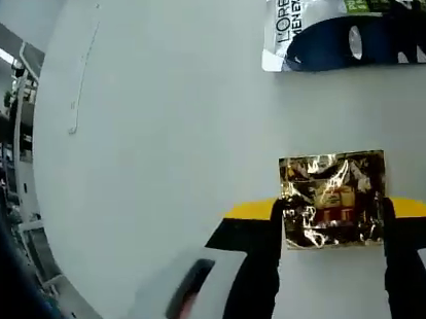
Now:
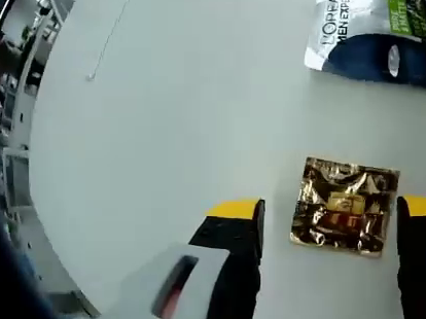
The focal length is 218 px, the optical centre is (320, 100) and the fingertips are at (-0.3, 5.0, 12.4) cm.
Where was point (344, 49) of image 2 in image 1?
[301, 43]
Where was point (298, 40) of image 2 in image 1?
[254, 44]
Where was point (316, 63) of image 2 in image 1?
[275, 64]
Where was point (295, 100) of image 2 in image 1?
[264, 105]
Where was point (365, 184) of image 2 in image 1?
[350, 172]
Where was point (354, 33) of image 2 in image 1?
[309, 23]
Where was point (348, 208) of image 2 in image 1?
[337, 202]
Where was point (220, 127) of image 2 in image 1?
[202, 150]
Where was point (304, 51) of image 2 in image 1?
[260, 55]
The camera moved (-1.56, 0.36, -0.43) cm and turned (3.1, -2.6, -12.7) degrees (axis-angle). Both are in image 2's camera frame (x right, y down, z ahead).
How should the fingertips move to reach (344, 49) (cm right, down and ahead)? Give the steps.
Same point in image 1: (301, 43)
Lens distortion: small
Corrected for the turn = (301, 43) rotated by (-3.1, 2.6, 12.7) degrees = (323, 54)
Disparity in x = 323 - 344 = -21 px
Pixels from centre = 323 - 320 = 3 px
Depth = (focal length · move right - pixels from centre · move ahead) / disparity = (218 · (-1.56) - 3 · (-0.43)) / (-21) = (-340.08 - (-1.29)) / (-21) = -338.79 / (-21) = 16.1 cm
Right of the camera = (x - centre x) · depth / focal length = (344 - 320) · 16.1 / 218 = 1.8 cm
Down from the camera = (y - centre y) · depth / focal length = (49 - 100) · 16.1 / 218 = -3.8 cm
From the fingertips = (right, down, depth) - fingertips = (1.8, -3.8, 16.1) - (-0.3, 5.0, 12.4) = (2.1, -8.8, 3.7) cm
Is that point where the fingertips would close? no
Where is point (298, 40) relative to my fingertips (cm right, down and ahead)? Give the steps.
Same point in image 1: (254, 44)
Lens distortion: too large to triangulate
Depth by eye ≈ 17.4 cm
Right of the camera = (x - centre x) · depth / focal length = (298 - 320) · 17.4 / 218 = -1.8 cm
Down from the camera = (y - centre y) · depth / focal length = (40 - 100) · 17.4 / 218 = -4.8 cm
From the fingertips = (right, down, depth) - fingertips = (-1.8, -4.8, 17.4) - (-0.3, 5.0, 12.4) = (-1.5, -9.8, 5.0) cm
Is that point where the fingertips would close? no
